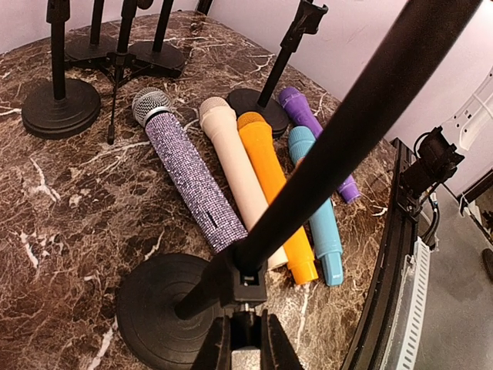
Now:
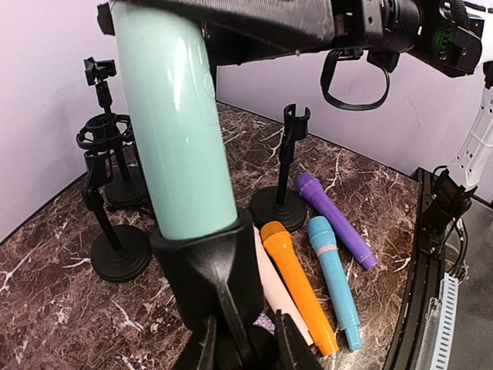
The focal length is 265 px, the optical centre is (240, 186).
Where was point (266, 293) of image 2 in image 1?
[235, 184]
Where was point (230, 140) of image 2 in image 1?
[215, 45]
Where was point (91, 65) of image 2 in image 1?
out of view
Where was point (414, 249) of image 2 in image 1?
[390, 202]
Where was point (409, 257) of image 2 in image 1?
[386, 207]
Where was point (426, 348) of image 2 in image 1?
[402, 305]
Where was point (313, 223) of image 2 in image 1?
[297, 131]
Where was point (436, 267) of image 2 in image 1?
[410, 228]
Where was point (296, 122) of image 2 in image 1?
[313, 8]
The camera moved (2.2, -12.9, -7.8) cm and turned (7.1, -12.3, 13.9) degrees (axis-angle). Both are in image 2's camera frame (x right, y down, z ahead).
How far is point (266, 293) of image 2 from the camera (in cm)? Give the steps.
In image 1: (235, 184)
Lens distortion: too large to triangulate
Estimated depth ≈ 36.4 cm
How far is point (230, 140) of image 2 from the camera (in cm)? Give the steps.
In image 1: (215, 45)
Lens distortion: too large to triangulate
Estimated depth ≈ 67.1 cm
